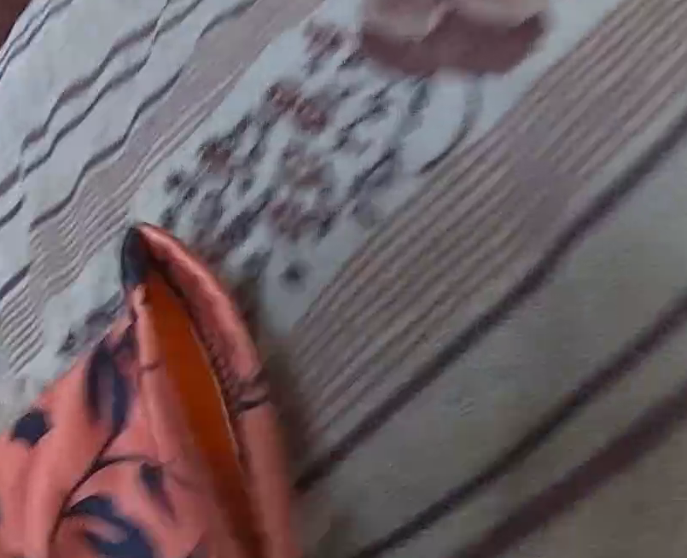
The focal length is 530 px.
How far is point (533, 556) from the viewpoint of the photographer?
0.08m

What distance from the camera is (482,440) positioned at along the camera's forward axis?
9.1cm

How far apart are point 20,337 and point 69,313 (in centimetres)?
2.7

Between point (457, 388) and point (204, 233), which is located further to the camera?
point (204, 233)

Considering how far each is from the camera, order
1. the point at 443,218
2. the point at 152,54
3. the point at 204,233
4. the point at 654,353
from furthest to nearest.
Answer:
the point at 152,54, the point at 204,233, the point at 443,218, the point at 654,353

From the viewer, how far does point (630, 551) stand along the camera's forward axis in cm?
7.6

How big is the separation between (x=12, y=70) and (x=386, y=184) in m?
0.20

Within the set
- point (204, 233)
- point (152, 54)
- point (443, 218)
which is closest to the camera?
point (443, 218)

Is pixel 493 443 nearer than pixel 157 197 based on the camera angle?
Yes

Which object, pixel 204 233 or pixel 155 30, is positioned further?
pixel 155 30

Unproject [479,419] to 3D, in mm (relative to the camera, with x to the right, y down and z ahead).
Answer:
(25, 24, 92)

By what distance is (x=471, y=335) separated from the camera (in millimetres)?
96

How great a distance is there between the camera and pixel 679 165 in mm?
85

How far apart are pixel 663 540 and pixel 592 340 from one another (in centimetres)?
3.9

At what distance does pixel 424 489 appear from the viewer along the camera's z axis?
0.305ft

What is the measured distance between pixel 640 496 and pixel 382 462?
0.166 feet

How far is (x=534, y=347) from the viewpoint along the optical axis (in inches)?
3.57

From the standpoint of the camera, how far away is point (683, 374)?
0.08 meters

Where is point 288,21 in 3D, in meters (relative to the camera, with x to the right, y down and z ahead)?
(-0.012, -0.072, 0.132)

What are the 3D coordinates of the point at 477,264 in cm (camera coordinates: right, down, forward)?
(2.5, -0.4, 9.8)

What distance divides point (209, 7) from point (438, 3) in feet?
0.24

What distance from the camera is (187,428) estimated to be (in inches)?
3.81

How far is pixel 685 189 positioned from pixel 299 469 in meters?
0.10
